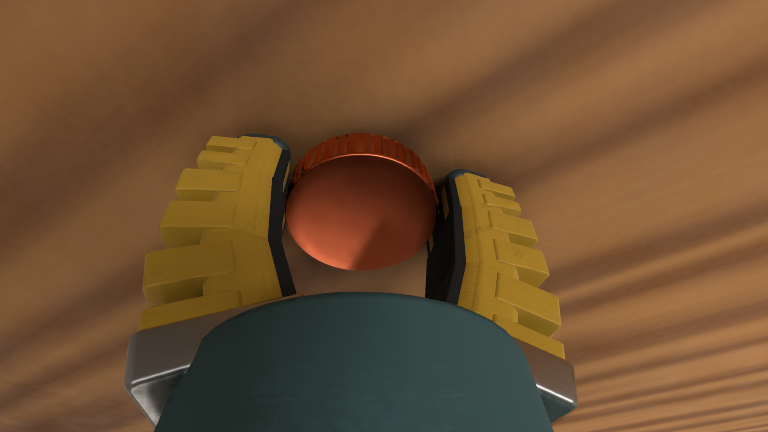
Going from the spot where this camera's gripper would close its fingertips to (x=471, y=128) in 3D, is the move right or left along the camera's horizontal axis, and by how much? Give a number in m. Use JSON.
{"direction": "right", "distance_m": 0.040}

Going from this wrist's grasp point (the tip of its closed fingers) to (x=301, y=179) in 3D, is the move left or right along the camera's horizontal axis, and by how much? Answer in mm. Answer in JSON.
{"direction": "left", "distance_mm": 20}

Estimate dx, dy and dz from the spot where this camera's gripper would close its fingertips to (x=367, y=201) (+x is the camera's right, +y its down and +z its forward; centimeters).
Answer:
(0.1, 0.0, -0.5)

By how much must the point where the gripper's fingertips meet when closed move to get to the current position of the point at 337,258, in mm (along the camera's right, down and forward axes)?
(-12, 22, 13)

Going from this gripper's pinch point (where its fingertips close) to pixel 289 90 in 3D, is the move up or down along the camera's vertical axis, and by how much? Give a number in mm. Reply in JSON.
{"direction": "up", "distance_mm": 38}

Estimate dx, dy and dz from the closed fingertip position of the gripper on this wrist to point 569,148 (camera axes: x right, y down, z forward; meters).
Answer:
(0.081, -0.022, 0.007)

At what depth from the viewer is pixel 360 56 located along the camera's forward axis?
0.10 meters

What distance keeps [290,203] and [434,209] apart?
0.170ft

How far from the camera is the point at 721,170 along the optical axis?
13.5cm

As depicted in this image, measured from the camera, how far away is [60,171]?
12.4cm

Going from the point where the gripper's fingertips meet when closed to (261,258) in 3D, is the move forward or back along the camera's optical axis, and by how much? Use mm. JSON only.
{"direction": "back", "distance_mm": 49}

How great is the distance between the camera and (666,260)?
0.566 feet

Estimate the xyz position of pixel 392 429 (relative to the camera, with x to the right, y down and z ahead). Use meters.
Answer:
(0.001, 0.023, 0.034)

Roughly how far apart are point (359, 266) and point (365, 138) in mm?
55

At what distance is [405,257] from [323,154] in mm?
55

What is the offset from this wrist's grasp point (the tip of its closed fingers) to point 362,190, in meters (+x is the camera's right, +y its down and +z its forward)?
(0.000, -0.004, -0.009)

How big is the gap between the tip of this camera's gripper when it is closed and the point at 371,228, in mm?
10

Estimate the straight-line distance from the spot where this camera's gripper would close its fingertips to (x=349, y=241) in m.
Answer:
0.02

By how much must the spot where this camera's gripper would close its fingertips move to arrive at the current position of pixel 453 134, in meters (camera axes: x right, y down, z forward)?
(0.034, -0.026, 0.002)

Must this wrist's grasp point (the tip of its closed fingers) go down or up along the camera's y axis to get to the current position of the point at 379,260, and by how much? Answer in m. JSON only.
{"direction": "down", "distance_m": 0.024}
